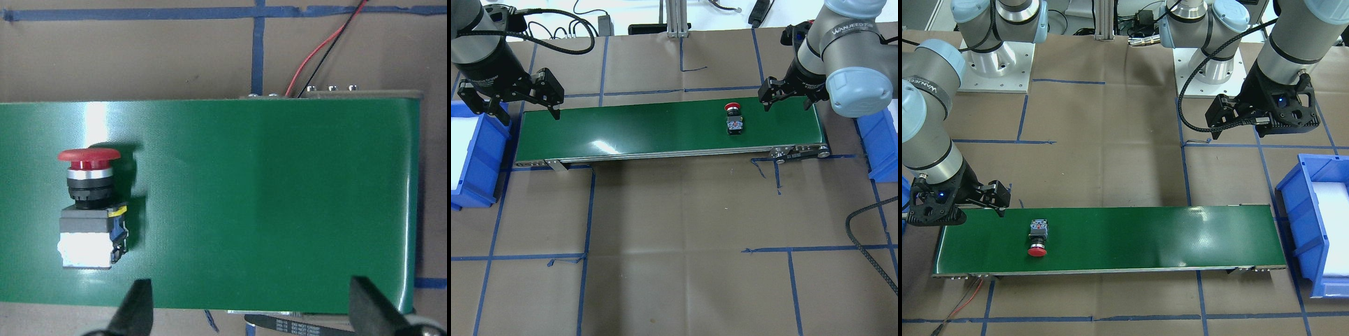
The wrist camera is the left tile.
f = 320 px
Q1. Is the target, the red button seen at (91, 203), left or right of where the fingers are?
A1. Left.

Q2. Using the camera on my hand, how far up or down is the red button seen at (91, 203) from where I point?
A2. Up: 28 mm.

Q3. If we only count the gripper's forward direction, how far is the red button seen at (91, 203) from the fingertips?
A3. ~60 mm.

